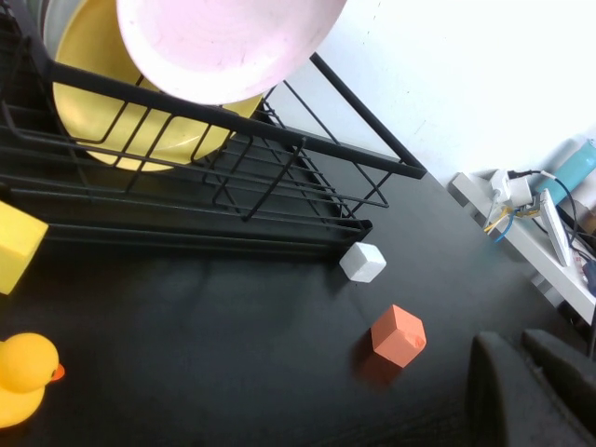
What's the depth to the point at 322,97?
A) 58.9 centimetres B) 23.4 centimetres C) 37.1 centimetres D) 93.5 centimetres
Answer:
D
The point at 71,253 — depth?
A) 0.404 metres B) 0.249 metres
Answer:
A
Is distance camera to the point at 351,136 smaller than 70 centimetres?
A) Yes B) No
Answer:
B
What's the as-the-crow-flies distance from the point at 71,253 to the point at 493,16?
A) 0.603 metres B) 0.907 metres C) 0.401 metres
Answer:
B
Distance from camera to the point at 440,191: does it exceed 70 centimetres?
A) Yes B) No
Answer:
A
